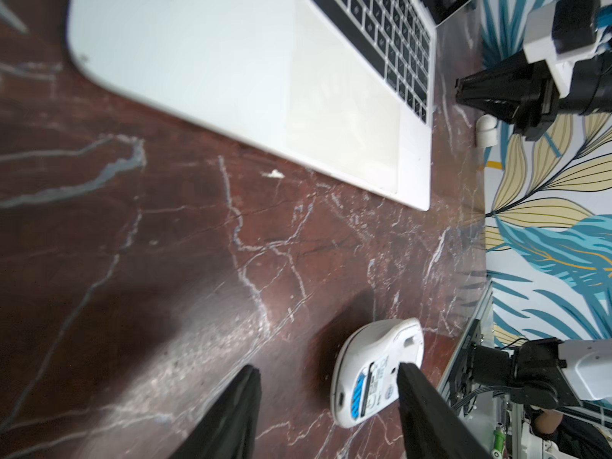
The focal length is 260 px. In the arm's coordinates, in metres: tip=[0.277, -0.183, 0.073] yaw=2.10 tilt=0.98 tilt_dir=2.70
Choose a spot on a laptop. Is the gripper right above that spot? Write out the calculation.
Laptop: pixel (304, 77)
Going straight down, the gripper lands at: (240, 334)
Gap right in the picture ≈ 0.034 m
Gap up in the picture ≈ 0.136 m
Picture right, in the arm's axes = (cos(yaw), sin(yaw)) = (cos(2.10), sin(2.10)) = (-0.505, 0.863)
Picture up, in the arm's axes = (-sin(yaw), cos(yaw)) = (-0.863, -0.505)
Move = gap right * picture right + gap up * picture up = 0.034 * (-0.505, 0.863) + 0.136 * (-0.863, -0.505) = (-0.135, -0.039) m
Goal = tip + move = (0.277, -0.183) + (-0.135, -0.039) = (0.142, -0.222) m
Length of the move = sqrt((-0.135)^2 + (-0.039)^2) = 0.141 m
Lined up (within 0.02 m)? 0.141 >= 0.02, so no
